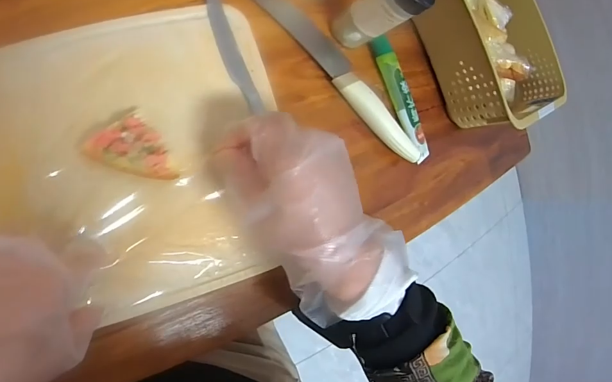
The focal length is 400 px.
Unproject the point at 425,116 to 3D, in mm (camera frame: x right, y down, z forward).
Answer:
(150, -88, 462)

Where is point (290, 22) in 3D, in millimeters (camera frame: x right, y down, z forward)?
(-7, -163, 363)

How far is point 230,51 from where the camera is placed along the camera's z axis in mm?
326

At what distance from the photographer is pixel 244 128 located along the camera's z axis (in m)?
0.269

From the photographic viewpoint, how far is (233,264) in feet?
1.032

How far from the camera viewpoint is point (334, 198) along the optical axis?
0.843 ft

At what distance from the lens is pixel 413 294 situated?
10.95 inches

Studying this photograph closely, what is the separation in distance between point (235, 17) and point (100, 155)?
0.176m

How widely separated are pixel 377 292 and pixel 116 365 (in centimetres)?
20.8

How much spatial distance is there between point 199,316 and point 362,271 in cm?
14.3

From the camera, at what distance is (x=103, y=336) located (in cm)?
26.0

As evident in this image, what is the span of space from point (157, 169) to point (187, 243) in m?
0.063

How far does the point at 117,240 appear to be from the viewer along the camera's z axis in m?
0.266

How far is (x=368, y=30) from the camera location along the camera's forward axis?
13.86 inches

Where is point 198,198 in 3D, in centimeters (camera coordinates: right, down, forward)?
(-8.4, 0.6, 30.3)

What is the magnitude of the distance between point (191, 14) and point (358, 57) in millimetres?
181

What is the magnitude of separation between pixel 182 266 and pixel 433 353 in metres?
0.209

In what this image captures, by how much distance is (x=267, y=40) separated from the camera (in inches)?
13.70
